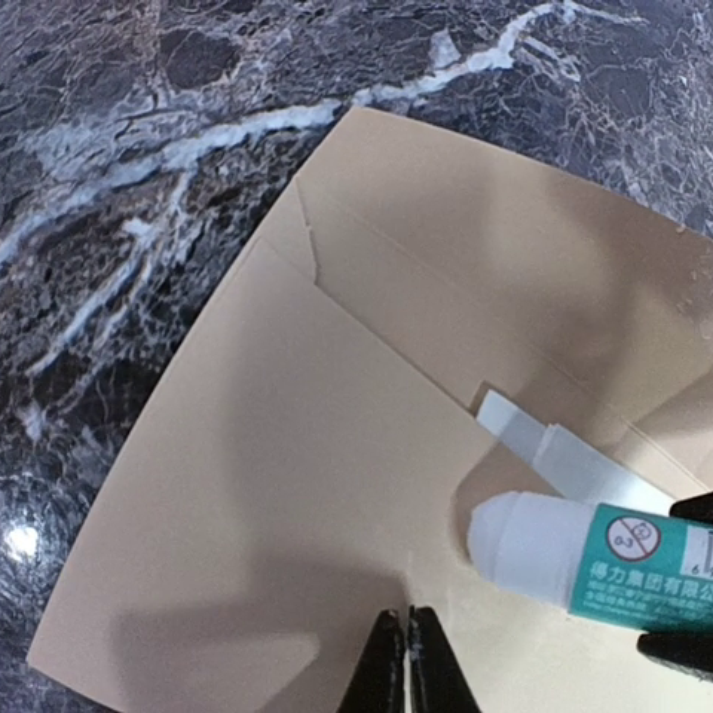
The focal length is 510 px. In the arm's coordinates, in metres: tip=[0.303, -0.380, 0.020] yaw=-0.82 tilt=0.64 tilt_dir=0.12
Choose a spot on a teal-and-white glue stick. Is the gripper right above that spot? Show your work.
Teal-and-white glue stick: at (624, 568)
Going straight down, the gripper lands at: (399, 621)
Error right in the image ≈ 0.028 m
Error up in the image ≈ 0.017 m
Image right, in the arm's axes = (cos(yaw), sin(yaw)) = (cos(-0.82), sin(-0.82)) = (0.682, -0.731)
Image up, in the arm's axes = (-sin(yaw), cos(yaw)) = (0.731, 0.682)
Move = error right × image right + error up × image up = 0.028 × (0.682, -0.731) + 0.017 × (0.731, 0.682) = (0.032, -0.009) m
New position = tip + move = (0.303, -0.380) + (0.032, -0.009) = (0.335, -0.389) m
Distance to move = √(0.032² + (-0.009)²) = 0.033 m
Lined up (within 0.02 m)? 0.033 ≥ 0.02, so no
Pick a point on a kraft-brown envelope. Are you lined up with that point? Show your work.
Kraft-brown envelope: at (305, 464)
Going straight down, the gripper lands at: (399, 621)
Error right in the image ≈ -0.019 m
Error up in the image ≈ 0.035 m
Image right, in the arm's axes = (cos(yaw), sin(yaw)) = (cos(-0.82), sin(-0.82)) = (0.682, -0.731)
Image up, in the arm's axes = (-sin(yaw), cos(yaw)) = (0.731, 0.682)
Move = error right × image right + error up × image up = -0.019 × (0.682, -0.731) + 0.035 × (0.731, 0.682) = (0.013, 0.038) m
New position = tip + move = (0.303, -0.380) + (0.013, 0.038) = (0.316, -0.342) m
Distance to move = √(0.013² + 0.038²) = 0.040 m
Lined up (within 0.02 m)? 0.040 ≥ 0.02, so no
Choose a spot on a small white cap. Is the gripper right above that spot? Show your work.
Small white cap: at (525, 535)
Going straight down, the gripper lands at: (399, 621)
Error right in the image ≈ 0.019 m
Error up in the image ≈ 0.020 m
Image right, in the arm's axes = (cos(yaw), sin(yaw)) = (cos(-0.82), sin(-0.82)) = (0.682, -0.731)
Image up, in the arm's axes = (-sin(yaw), cos(yaw)) = (0.731, 0.682)
Move = error right × image right + error up × image up = 0.019 × (0.682, -0.731) + 0.020 × (0.731, 0.682) = (0.028, 0.000) m
New position = tip + move = (0.303, -0.380) + (0.028, 0.000) = (0.331, -0.380) m
Distance to move = √(0.028² + 0.000²) = 0.028 m
Lined up (within 0.02 m)? 0.028 ≥ 0.02, so no
